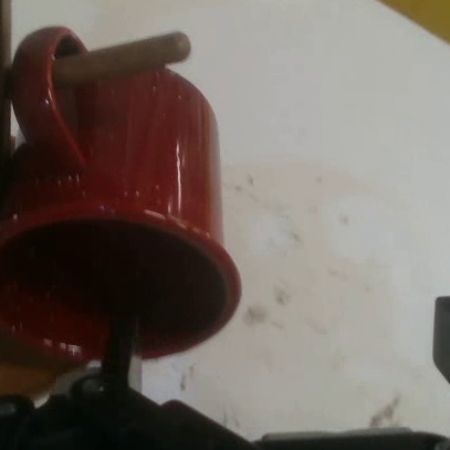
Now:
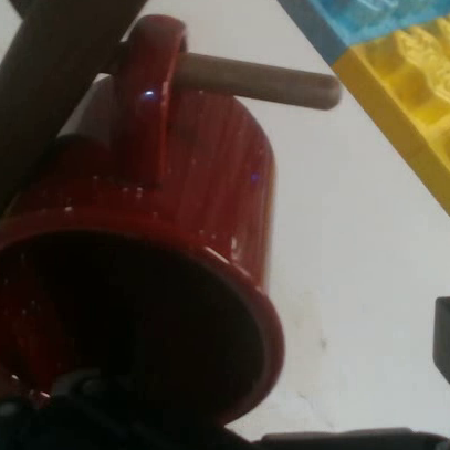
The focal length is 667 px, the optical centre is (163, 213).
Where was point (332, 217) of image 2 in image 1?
[331, 99]
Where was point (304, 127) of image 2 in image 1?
[281, 23]
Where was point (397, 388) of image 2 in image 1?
[434, 234]
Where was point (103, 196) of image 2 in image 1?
[44, 194]
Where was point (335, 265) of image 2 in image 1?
[344, 143]
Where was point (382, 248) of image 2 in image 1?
[390, 108]
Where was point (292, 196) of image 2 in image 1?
[285, 95]
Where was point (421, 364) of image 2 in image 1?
out of view
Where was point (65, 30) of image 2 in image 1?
out of view
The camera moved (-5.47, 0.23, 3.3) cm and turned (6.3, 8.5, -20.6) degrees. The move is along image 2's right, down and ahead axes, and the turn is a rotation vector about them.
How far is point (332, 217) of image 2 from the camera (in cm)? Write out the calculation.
In image 1: (331, 99)
Lens distortion: small
Corrected for the turn = (331, 99) rotated by (-6.3, -8.5, 20.6) degrees = (245, 221)
Shift in x = 245 - 332 = -87 px
Pixels from centre = 245 - 163 = 82 px
Depth = (focal length · move right - pixels from centre · move ahead) / shift = (667 · (-5.47) - 82 · 3.3) / (-87) = (-3648.49 - 270.6) / (-87) = -3919.09 / (-87) = 45.0 cm
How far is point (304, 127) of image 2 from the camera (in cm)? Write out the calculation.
In image 1: (281, 23)
Lens distortion: small
Corrected for the turn = (281, 23) rotated by (-6.3, -8.5, 20.6) degrees = (225, 136)
Shift in x = 225 - 304 = -79 px
Pixels from centre = 225 - 163 = 62 px
Depth = (focal length · move right - pixels from centre · move ahead) / shift = (667 · (-5.47) - 62 · 3.3) / (-79) = (-3648.49 - 204.6) / (-79) = -3853.09 / (-79) = 48.8 cm
